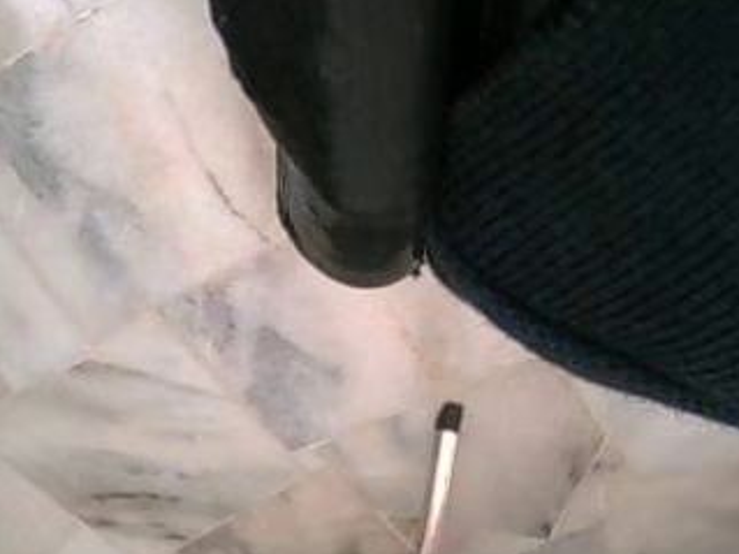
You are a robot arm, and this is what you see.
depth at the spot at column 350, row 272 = 8 cm
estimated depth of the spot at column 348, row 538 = 113 cm
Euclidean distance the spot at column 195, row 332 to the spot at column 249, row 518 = 29 cm
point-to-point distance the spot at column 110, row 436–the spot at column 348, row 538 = 32 cm
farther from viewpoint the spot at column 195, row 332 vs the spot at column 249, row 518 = the spot at column 249, row 518
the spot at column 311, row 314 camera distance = 92 cm
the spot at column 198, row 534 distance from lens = 112 cm
